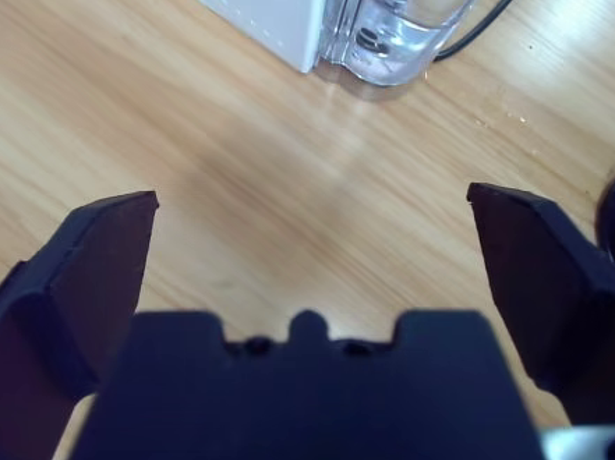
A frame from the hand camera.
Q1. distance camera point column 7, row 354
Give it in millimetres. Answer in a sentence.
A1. Along the camera's viewing axis, point column 7, row 354 is 67mm out.

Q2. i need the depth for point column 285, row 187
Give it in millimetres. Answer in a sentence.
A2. Point column 285, row 187 sits 284mm from the camera.

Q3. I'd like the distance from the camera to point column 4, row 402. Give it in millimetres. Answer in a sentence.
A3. In this image, the depth of point column 4, row 402 is roughly 66mm.

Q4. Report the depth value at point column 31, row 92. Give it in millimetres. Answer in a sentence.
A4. Point column 31, row 92 appears at a camera distance of 277mm.

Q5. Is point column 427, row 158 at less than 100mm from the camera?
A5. no

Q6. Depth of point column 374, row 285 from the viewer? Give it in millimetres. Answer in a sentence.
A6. The z-distance from the camera to point column 374, row 285 is 280mm.

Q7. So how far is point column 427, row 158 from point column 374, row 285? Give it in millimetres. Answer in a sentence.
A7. The Euclidean distance from point column 427, row 158 to point column 374, row 285 measures 99mm.

